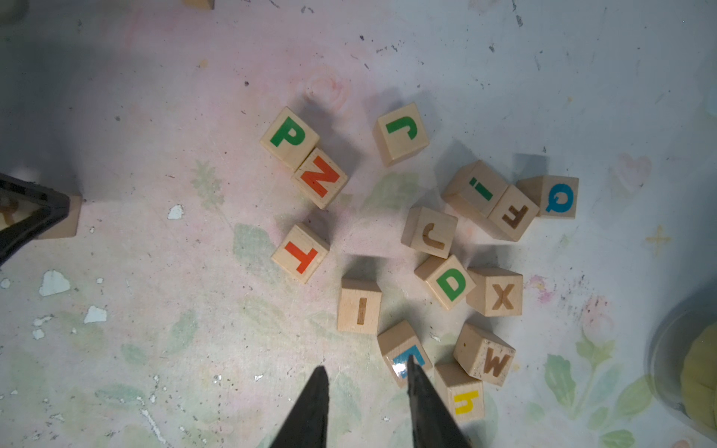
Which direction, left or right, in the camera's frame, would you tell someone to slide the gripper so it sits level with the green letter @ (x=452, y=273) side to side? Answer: Right.
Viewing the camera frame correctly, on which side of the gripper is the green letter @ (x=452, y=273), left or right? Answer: Right.
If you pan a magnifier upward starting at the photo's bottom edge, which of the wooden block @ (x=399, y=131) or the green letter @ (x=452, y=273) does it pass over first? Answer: The green letter.
